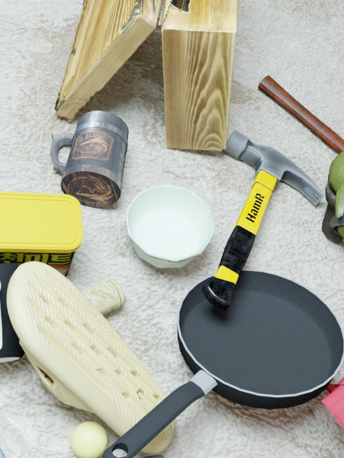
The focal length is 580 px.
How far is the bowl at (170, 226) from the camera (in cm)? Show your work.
Edges: (126, 225), (214, 225)
Actual size across the line of sight: about 11.7 cm
Apparent size = 214 - 126 = 88 px
Depth = focal length * actual size / apparent size = 580 * 11.7 / 88 = 77.1 cm
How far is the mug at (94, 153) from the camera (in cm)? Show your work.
Edges: (94, 110), (94, 207)
Actual size across the line of sight: about 13.4 cm
Apparent size = 207 - 110 = 97 px
Depth = focal length * actual size / apparent size = 580 * 13.4 / 97 = 80.1 cm
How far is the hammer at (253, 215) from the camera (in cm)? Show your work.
Edges: (309, 176), (204, 296)
Actual size across the line of sight: about 22.3 cm
Apparent size = sqrt((309 - 204)^2 + (296 - 176)^2) = 159 px
Depth = focal length * actual size / apparent size = 580 * 22.3 / 159 = 81.3 cm
